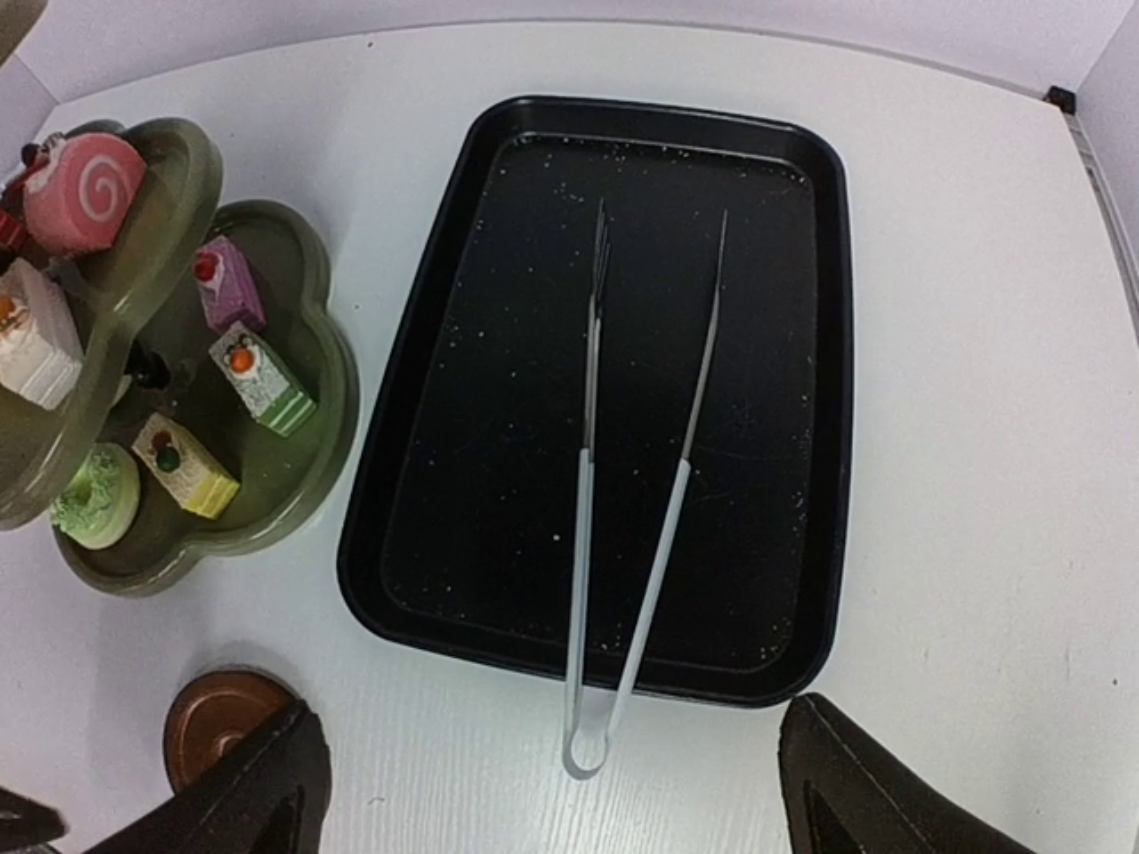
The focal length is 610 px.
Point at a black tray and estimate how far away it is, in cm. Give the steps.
Location: (812, 410)
Edge pixels: (388, 363), (848, 428)
Span in the image = sqrt((848 - 388)^2 + (428 - 363)^2) = 465 px
True span: about 23.9 cm
Depth = focal length * true span / span in the image = 610 * 23.9 / 465 = 31.4 cm
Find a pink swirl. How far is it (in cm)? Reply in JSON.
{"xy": [84, 189], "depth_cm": 20.4}
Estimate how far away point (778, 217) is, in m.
0.348
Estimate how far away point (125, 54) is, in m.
0.475
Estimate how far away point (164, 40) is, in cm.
46.4
